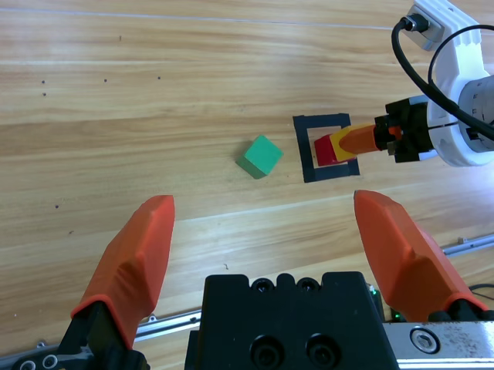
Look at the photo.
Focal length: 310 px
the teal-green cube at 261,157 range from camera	15 in
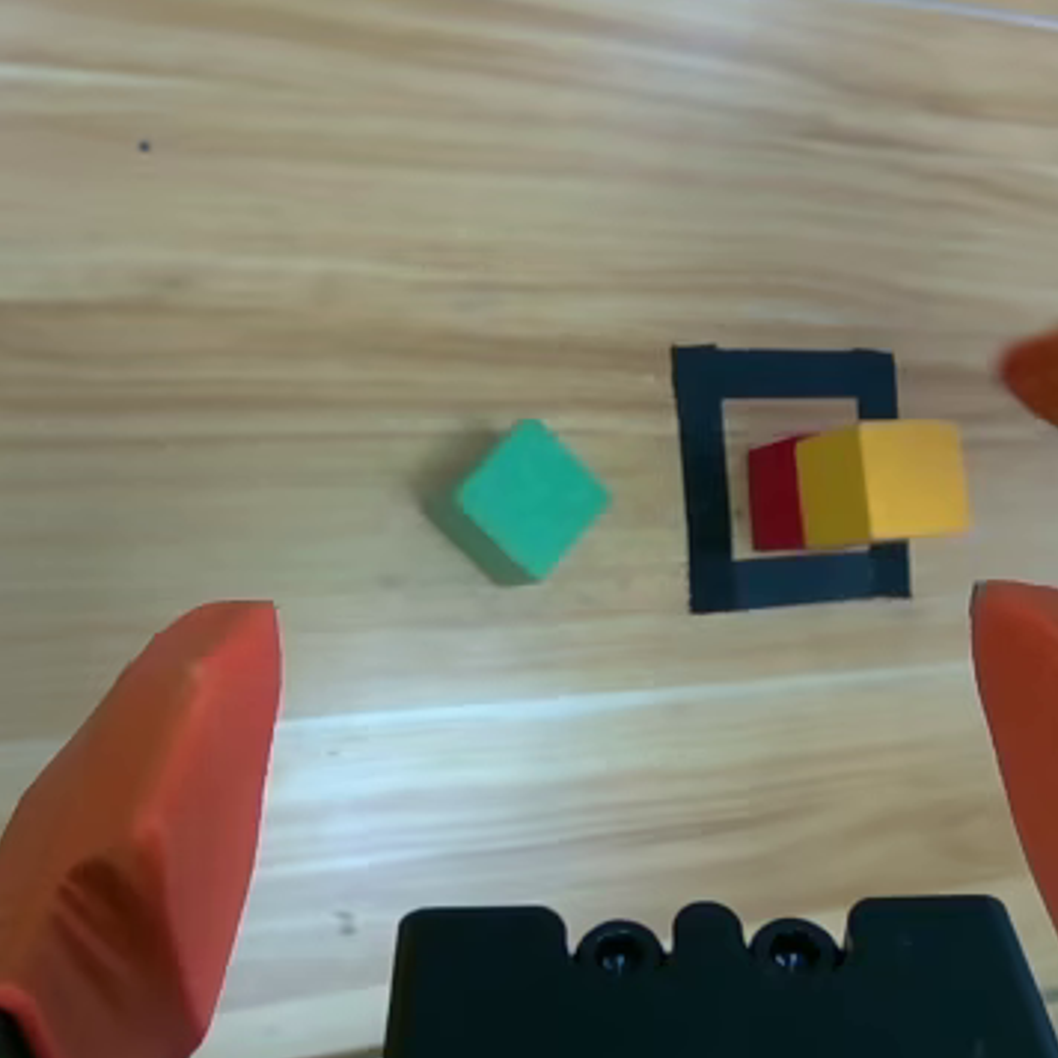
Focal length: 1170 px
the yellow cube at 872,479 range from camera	15 in
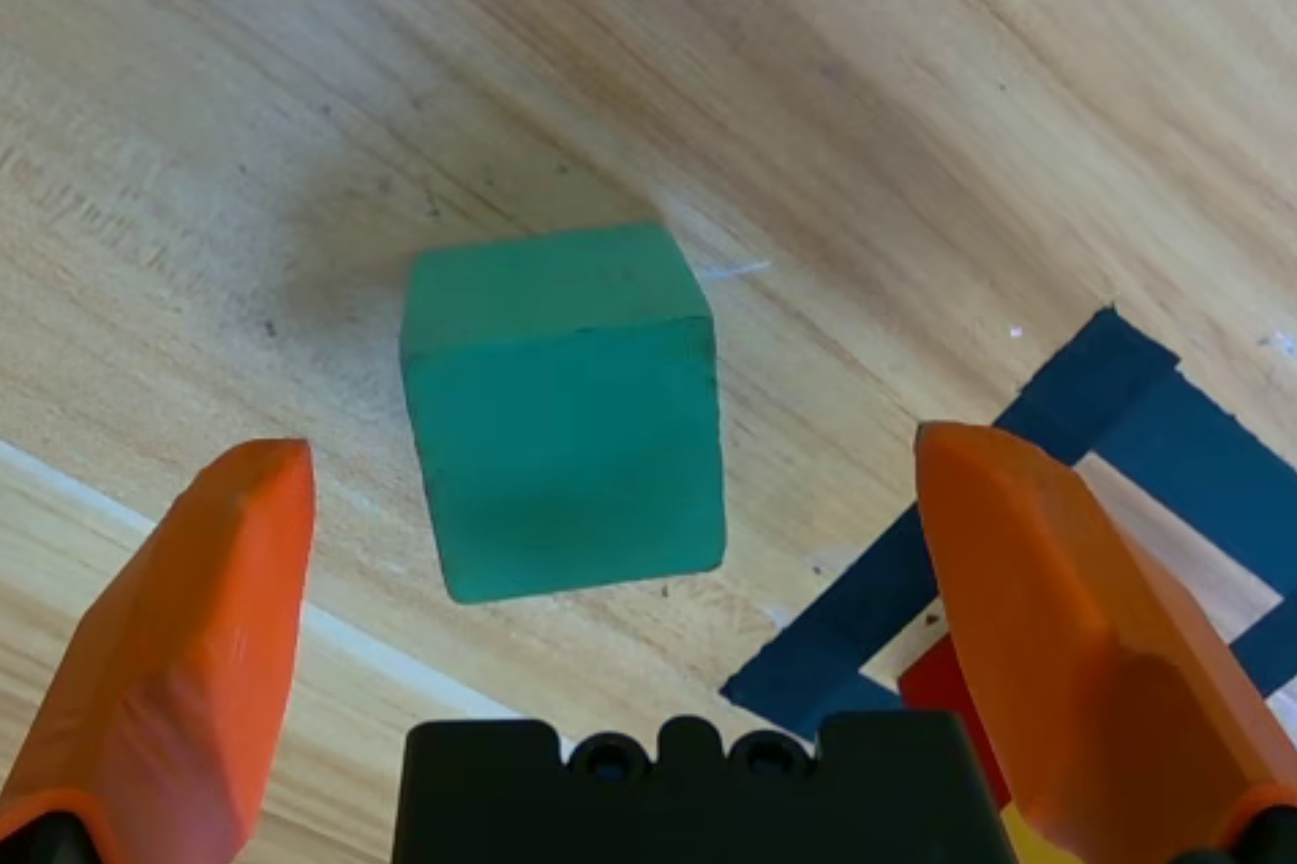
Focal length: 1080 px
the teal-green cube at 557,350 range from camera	5 in
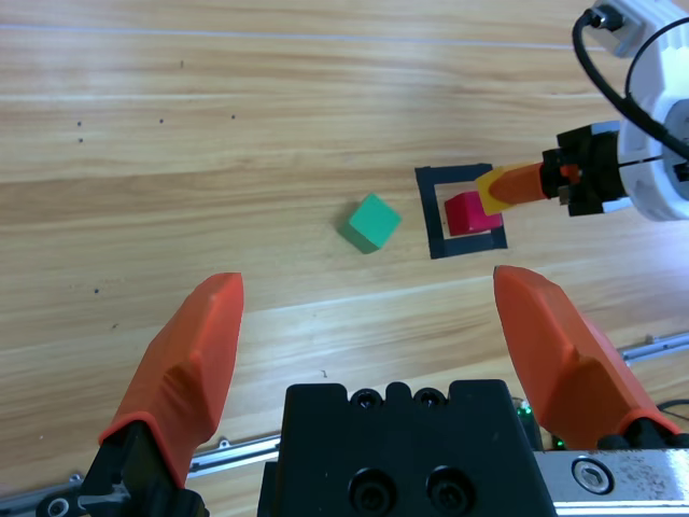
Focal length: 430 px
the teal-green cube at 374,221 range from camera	16 in
